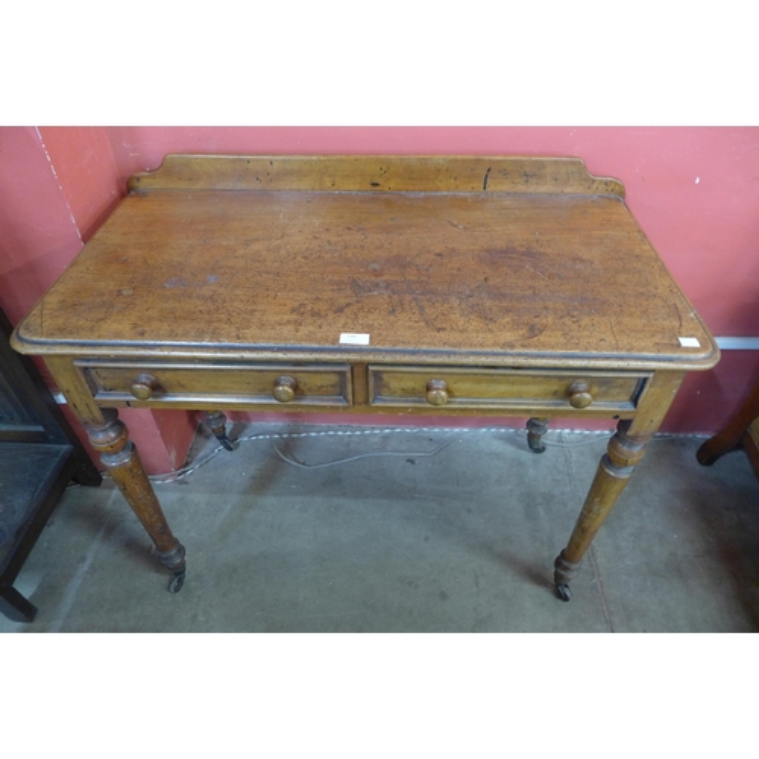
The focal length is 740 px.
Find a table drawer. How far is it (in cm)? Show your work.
Pixel: (503, 387)
Edges: (369, 384), (639, 390)
Apparent size = √((639 - 369)² + (390 - 384)²) = 270 px
Real size ≈ 42.9 cm
Distance from the camera = focal length · real size / apparent size = 740 · 42.9 / 270 = 117.6 cm
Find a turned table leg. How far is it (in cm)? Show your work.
Pixel: (615, 472)
Edges: (557, 594), (670, 372)
Apparent size = √((670 - 557)² + (594 - 372)²) = 249 px
Real size ≈ 43.1 cm
Distance from the camera = focal length · real size / apparent size = 740 · 43.1 / 249 = 128.1 cm
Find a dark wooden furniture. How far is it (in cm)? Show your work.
Pixel: (372, 302)
Edges: (44, 302), (700, 321)
Apparent size = √((700 - 44)² + (321 - 302)²) = 656 px
Real size ≈ 107.7 cm
Distance from the camera = focal length · real size / apparent size = 740 · 107.7 / 656 = 121.5 cm
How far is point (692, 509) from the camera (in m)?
1.77
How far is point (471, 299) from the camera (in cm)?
119.1
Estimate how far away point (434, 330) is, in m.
1.14
